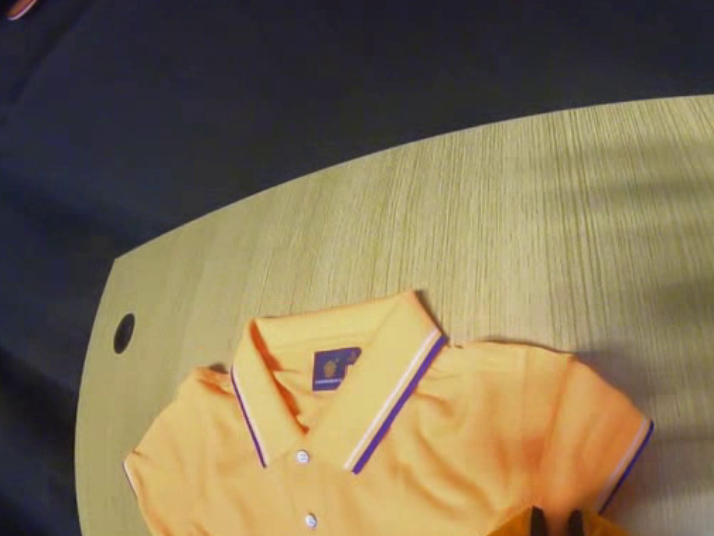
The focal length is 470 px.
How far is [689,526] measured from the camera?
132mm

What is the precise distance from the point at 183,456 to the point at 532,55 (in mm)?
441

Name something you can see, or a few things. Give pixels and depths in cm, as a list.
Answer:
- orange polo shirt (345, 487): 25.4 cm

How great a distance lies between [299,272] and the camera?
0.380 m

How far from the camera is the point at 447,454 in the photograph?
23.0 cm

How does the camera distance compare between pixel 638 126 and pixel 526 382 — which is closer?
pixel 526 382

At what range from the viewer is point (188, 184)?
0.468 meters

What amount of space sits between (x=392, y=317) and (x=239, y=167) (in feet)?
0.854

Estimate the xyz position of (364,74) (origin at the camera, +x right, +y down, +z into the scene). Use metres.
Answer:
(-0.008, -0.157, 0.306)

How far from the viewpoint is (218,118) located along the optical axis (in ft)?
1.187

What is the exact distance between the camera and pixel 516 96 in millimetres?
310

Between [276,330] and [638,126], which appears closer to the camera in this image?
[638,126]

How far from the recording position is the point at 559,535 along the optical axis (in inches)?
4.38

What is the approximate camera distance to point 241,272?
428mm

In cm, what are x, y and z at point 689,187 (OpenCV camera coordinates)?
(19.8, -6.6, 22.4)

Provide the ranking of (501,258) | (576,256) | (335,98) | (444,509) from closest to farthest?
(444,509)
(576,256)
(501,258)
(335,98)

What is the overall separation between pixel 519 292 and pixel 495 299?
1.6 cm

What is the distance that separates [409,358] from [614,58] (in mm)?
263
